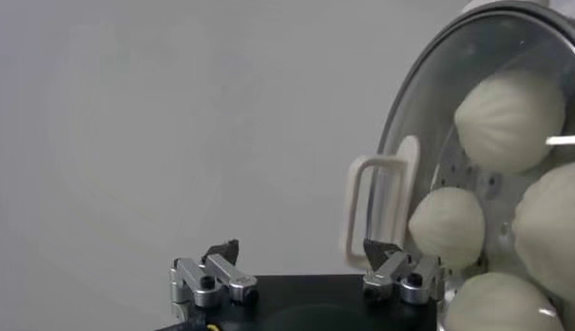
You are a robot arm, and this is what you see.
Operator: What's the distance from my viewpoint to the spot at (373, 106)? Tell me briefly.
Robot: The camera is 0.593m from the spot at (373, 106).
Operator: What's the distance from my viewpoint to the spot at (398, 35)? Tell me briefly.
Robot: The camera is 0.594m from the spot at (398, 35).
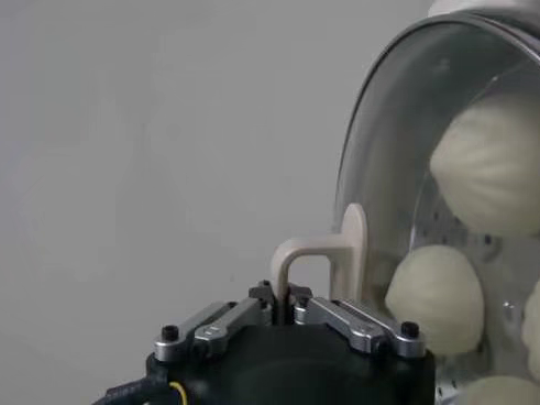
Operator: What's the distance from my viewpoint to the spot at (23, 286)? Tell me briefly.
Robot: The camera is 0.535m from the spot at (23, 286).
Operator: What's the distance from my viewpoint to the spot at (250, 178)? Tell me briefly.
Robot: The camera is 0.550m from the spot at (250, 178).
